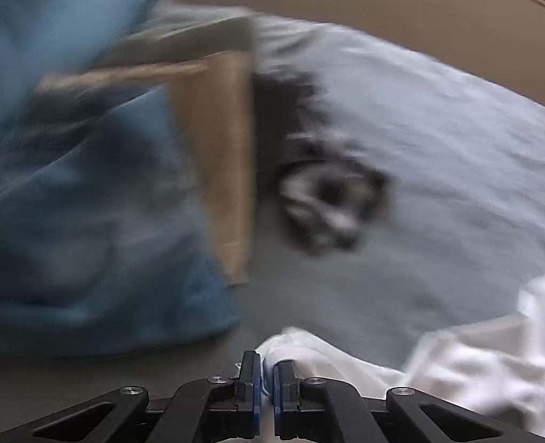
### which one is more distant the point at [439, 239] or the point at [326, 408]
Looks like the point at [439, 239].

### which one is more distant the point at [496, 65] or the point at [238, 145]
Looks like the point at [496, 65].

### which one is more distant the point at [248, 198] or the point at [354, 68]
Looks like the point at [354, 68].

### Measure the point at [496, 65] to the point at [248, 198], straight line. In centimetres, please.
The distance is about 134.5 centimeters.

### depth from camera for the point at [50, 394]
In centimetres, please.
It's 27.7 centimeters away.

